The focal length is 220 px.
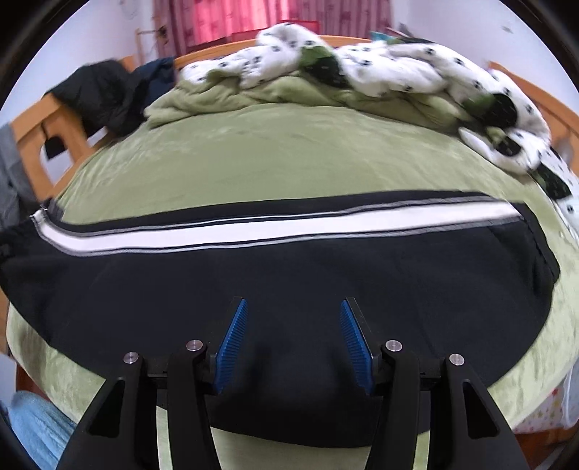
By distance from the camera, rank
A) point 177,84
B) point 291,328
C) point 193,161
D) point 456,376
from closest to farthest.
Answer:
point 456,376, point 291,328, point 193,161, point 177,84

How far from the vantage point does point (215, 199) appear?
327mm

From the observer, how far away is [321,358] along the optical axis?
16.6 cm

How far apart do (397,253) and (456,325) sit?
0.346ft

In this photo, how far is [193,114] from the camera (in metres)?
0.65

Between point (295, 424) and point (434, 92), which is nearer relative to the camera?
point (295, 424)

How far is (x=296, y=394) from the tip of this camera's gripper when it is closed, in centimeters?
7.9

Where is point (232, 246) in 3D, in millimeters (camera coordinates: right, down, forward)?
(-70, 0, 251)

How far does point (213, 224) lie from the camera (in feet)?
0.90

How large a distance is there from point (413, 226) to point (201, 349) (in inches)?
10.15

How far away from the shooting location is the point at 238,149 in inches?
16.86

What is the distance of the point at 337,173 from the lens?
1.157ft

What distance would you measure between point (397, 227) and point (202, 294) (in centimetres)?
23.3

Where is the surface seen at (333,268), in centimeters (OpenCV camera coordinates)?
(4.1, 2.3, 22.6)

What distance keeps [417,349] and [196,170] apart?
449mm

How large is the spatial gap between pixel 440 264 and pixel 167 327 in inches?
12.03

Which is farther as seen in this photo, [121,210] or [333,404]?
[121,210]

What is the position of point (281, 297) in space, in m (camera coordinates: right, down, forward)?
(-0.012, 0.049, 0.212)

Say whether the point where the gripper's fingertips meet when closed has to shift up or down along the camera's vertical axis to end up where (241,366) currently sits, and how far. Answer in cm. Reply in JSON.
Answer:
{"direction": "down", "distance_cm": 6.3}

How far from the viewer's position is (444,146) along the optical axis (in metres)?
0.44

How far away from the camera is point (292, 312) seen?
0.658 ft

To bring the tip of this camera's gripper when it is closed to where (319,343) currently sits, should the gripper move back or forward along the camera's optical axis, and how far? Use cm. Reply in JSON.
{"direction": "forward", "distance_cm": 4.7}

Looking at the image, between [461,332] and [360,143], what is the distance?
1.322ft

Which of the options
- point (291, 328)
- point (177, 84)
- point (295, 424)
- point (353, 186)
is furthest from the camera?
point (177, 84)

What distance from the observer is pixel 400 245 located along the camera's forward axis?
235 mm

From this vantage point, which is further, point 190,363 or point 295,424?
point 295,424

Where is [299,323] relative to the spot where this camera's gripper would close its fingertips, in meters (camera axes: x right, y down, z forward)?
(0.004, 0.033, 0.063)
